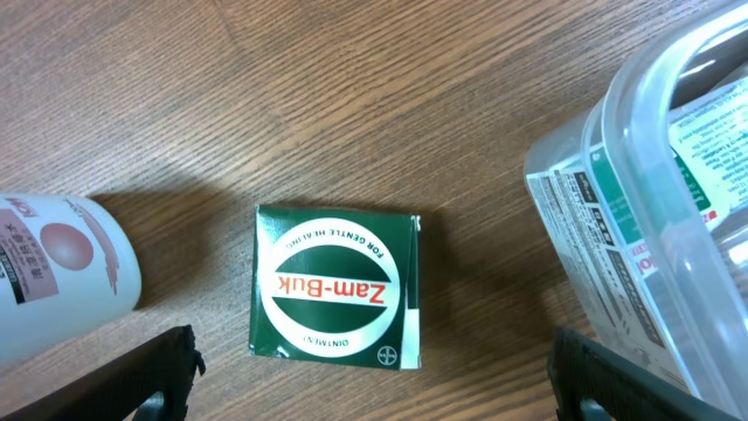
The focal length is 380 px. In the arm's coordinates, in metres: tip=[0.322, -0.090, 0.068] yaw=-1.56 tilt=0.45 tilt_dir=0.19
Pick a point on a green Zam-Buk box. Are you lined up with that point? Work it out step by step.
Green Zam-Buk box: pixel (338, 288)
Going straight down, the gripper lands at: (384, 295)
Error right in the picture ≈ -0.018 m
Error up in the picture ≈ 0.002 m
Picture right, in the arm's axes = (cos(yaw), sin(yaw)) = (cos(-1.56), sin(-1.56)) = (0.011, -1.000)
Picture up, in the arm's axes = (-sin(yaw), cos(yaw)) = (1.000, 0.011)
Move = error right × picture right + error up × picture up = -0.018 × (0.011, -1.000) + 0.002 × (1.000, 0.011) = (0.002, 0.018) m
Goal = tip + move = (0.322, -0.090) + (0.002, 0.018) = (0.324, -0.072) m
Distance to move = √(0.002² + 0.018²) = 0.018 m
Lined up (within 0.02 m)? 0.018 < 0.02, so yes
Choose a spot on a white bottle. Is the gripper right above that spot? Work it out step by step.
White bottle: pixel (53, 275)
Going straight down, the gripper lands at: (384, 295)
Error right in the picture ≈ -0.119 m
Error up in the picture ≈ 0.008 m
Picture right, in the arm's axes = (cos(yaw), sin(yaw)) = (cos(-1.56), sin(-1.56)) = (0.011, -1.000)
Picture up, in the arm's axes = (-sin(yaw), cos(yaw)) = (1.000, 0.011)
Move = error right × picture right + error up × picture up = -0.119 × (0.011, -1.000) + 0.008 × (1.000, 0.011) = (0.007, 0.119) m
Goal = tip + move = (0.322, -0.090) + (0.007, 0.119) = (0.329, 0.029) m
Distance to move = √(0.007² + 0.119²) = 0.119 m
Lined up (within 0.02 m)? 0.119 ≥ 0.02, so no
